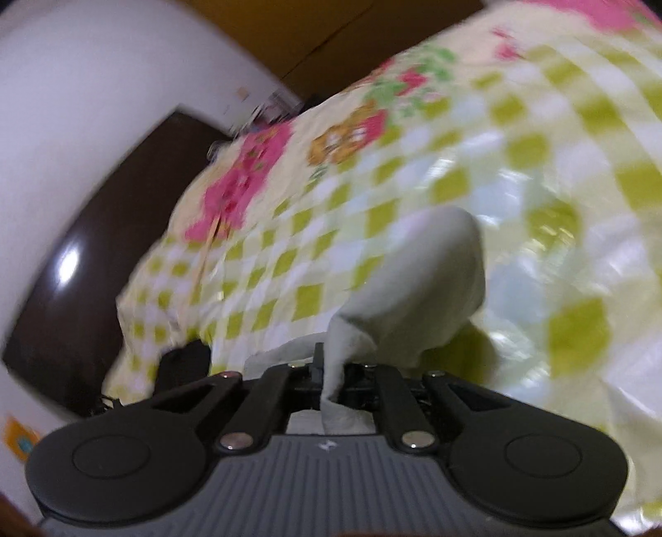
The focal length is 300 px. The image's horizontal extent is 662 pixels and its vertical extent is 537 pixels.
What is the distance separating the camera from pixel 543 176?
25.4 centimetres

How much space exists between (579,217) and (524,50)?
1.381 feet

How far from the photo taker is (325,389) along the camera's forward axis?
0.296 feet

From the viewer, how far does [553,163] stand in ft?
0.809

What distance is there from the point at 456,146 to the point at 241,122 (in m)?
1.617

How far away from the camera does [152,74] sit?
140.3cm

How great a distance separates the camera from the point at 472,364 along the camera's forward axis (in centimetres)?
22.9

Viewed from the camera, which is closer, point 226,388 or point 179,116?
point 226,388

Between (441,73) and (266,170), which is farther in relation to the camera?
(266,170)

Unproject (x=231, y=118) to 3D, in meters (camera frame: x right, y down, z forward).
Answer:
(-0.619, -1.018, 1.749)

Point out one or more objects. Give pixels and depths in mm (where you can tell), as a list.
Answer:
- pants (421,289)
- dark wooden board (83,269): 923 mm
- bed cover (289,256): 575 mm

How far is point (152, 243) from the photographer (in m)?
1.124

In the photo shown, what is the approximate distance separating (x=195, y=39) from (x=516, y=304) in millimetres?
2597

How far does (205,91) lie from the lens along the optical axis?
1668 millimetres

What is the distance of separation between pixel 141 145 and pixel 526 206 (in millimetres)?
1585

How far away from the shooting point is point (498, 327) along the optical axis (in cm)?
23.0

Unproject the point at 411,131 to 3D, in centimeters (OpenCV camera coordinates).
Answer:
(15.4, -26.0, 50.2)

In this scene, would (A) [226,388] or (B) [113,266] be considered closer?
(A) [226,388]
